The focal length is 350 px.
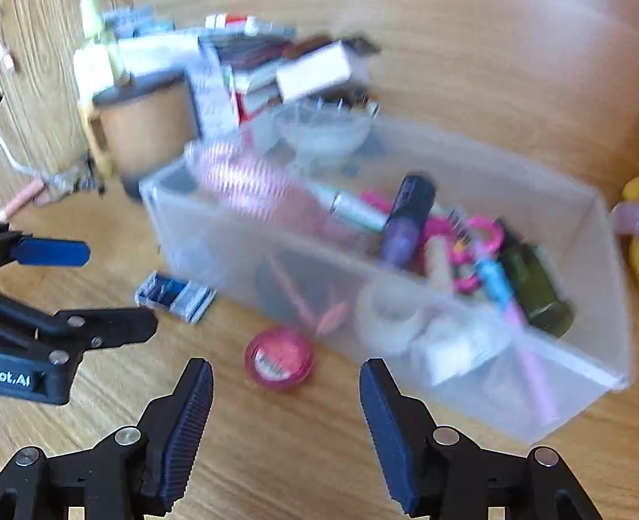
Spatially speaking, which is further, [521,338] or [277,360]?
[277,360]

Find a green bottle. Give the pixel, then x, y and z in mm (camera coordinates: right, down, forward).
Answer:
(533, 284), at (119, 11, 171)

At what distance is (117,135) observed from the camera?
0.260 meters

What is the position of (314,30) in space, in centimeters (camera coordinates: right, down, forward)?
(0.1, -25.4, 33.4)

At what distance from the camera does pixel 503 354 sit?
12.0cm

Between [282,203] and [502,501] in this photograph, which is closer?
[502,501]

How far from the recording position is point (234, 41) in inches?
10.42

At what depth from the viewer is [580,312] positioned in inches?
6.47

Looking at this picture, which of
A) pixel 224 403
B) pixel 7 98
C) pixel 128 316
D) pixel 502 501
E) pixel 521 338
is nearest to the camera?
pixel 502 501

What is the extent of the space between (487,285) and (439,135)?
0.376 ft

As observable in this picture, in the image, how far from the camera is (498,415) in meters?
0.146

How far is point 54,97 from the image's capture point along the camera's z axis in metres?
0.328

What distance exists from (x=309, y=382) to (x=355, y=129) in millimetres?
194

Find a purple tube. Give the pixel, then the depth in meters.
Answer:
[406, 215], 0.223 meters

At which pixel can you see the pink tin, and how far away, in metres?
[281,357], 0.177 metres

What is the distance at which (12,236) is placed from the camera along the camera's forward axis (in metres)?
0.151

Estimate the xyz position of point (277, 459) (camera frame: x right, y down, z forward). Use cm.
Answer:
(-1.8, 9.3, 14.6)

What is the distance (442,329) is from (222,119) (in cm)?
29.5

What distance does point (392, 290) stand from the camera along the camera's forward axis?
13.2cm

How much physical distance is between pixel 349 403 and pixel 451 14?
344mm
